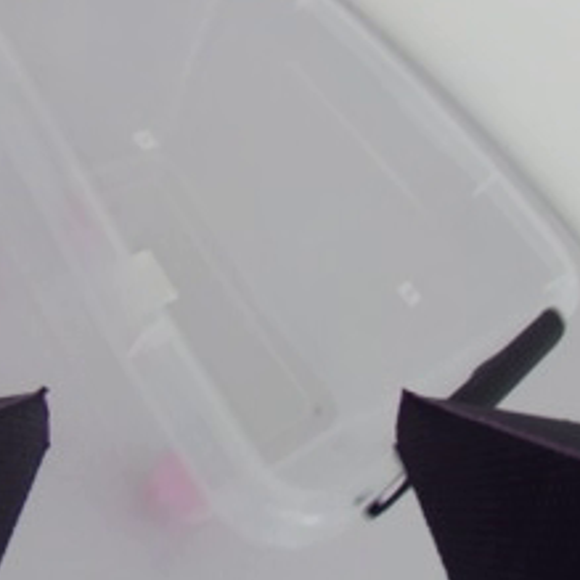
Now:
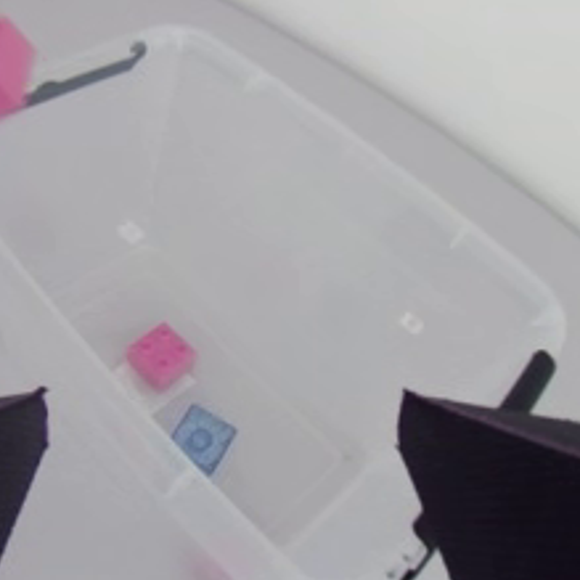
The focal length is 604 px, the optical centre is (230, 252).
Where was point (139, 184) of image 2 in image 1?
[165, 87]
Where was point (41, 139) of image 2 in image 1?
[79, 11]
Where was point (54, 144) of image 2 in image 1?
[91, 21]
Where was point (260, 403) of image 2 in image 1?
[242, 332]
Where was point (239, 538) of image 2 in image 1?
[204, 413]
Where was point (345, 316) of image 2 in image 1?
[349, 254]
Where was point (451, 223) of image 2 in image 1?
[479, 170]
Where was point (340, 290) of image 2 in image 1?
[349, 224]
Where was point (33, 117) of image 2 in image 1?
out of view
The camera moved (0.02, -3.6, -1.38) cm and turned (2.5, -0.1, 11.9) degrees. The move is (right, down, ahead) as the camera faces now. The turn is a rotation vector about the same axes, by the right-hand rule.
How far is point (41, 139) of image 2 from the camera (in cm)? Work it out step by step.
In image 1: (79, 11)
Lens distortion: too large to triangulate
Estimated depth ≈ 33.2 cm
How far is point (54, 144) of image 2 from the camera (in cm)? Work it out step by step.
In image 1: (91, 21)
Lens distortion: too large to triangulate
Estimated depth ≈ 34.2 cm
